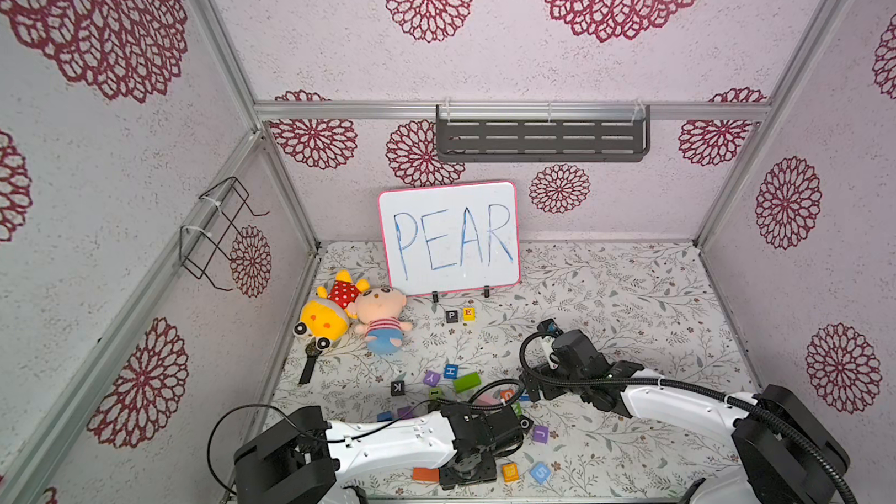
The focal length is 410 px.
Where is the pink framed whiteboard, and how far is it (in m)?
(452, 237), 1.062 m
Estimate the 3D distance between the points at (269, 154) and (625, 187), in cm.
93.2
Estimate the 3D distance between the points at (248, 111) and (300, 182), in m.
0.221
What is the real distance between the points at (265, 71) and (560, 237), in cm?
86.5
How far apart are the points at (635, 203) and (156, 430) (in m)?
1.195
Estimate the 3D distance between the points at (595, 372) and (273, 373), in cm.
77.5
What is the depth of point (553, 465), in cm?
83.5
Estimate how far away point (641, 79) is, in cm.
91.6
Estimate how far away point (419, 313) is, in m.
1.078
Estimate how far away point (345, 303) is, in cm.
102.2
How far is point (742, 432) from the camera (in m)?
0.453
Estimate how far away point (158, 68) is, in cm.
69.7
